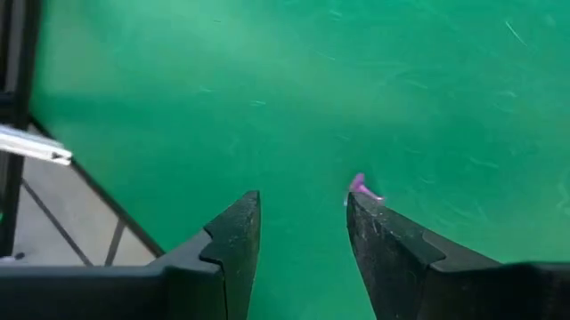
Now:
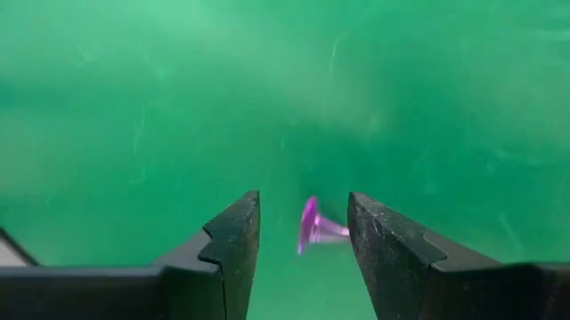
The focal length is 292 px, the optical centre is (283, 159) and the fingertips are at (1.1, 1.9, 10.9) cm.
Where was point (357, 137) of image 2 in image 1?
[402, 133]
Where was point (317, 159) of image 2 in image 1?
[365, 149]
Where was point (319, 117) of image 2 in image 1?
[363, 118]
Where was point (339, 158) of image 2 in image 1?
[381, 148]
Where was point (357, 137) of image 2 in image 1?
[402, 133]
